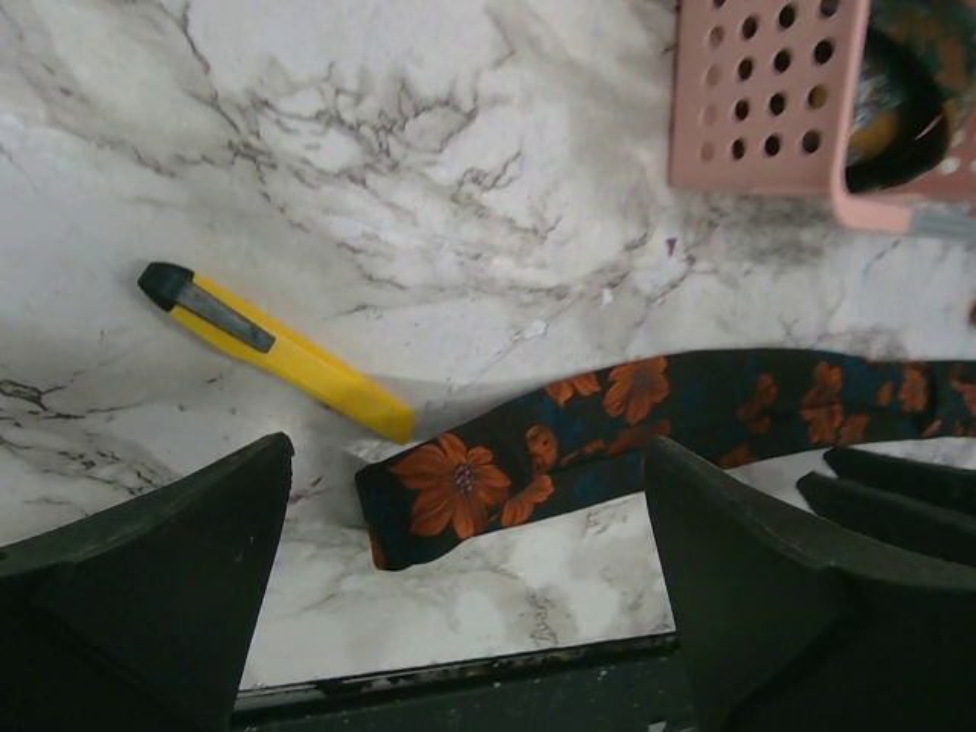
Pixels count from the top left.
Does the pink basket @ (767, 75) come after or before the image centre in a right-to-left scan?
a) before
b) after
a) before
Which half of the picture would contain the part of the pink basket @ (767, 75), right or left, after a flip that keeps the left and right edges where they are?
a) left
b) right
b) right
